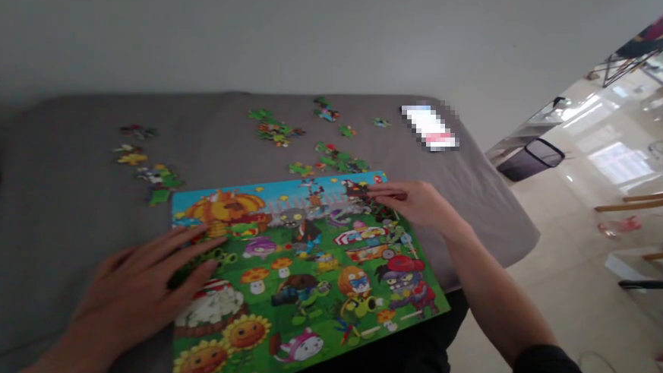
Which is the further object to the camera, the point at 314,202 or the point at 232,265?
the point at 314,202

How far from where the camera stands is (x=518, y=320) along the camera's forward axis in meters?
0.23

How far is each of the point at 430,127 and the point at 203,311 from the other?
0.52 m

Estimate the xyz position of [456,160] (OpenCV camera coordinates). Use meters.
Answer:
(0.251, -0.073, 0.450)

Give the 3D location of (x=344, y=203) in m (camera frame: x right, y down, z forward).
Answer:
(0.023, 0.034, 0.383)

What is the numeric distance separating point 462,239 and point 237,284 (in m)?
0.27

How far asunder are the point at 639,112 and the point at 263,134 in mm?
4178

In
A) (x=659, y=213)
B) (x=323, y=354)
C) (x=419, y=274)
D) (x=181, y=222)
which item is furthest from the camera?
(x=659, y=213)

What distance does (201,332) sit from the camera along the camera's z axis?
0.28 meters

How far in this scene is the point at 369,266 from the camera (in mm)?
327

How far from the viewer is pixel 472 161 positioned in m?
0.45

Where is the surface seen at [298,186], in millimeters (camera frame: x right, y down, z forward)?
(-46, 0, 396)

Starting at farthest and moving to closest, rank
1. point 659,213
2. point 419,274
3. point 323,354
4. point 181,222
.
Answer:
1. point 659,213
2. point 181,222
3. point 419,274
4. point 323,354

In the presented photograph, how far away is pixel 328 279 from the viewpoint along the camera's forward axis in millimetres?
317

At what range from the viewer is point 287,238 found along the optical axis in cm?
34.8

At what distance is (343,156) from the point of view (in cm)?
43.5

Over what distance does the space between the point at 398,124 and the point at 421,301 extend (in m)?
0.42

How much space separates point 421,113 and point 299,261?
1.468 feet

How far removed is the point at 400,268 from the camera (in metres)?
0.32

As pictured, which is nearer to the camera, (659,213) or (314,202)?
(314,202)

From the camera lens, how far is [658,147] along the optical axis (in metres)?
1.57

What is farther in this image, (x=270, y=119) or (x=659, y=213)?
(x=659, y=213)

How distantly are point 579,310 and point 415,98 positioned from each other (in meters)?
1.40
